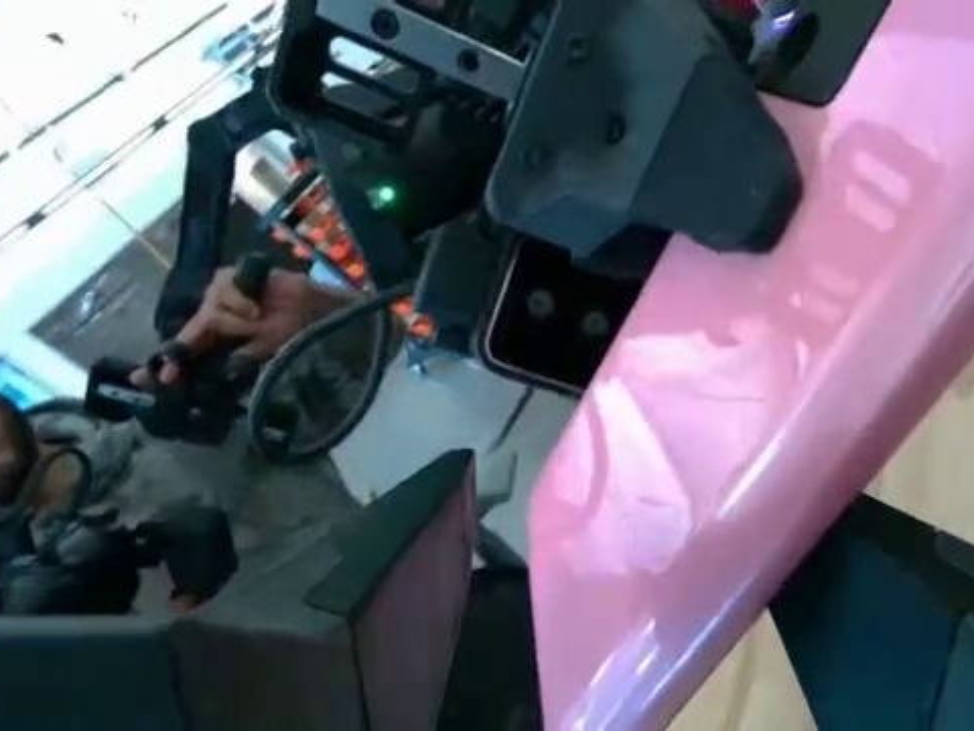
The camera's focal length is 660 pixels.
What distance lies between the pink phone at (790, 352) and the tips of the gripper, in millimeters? 37mm.
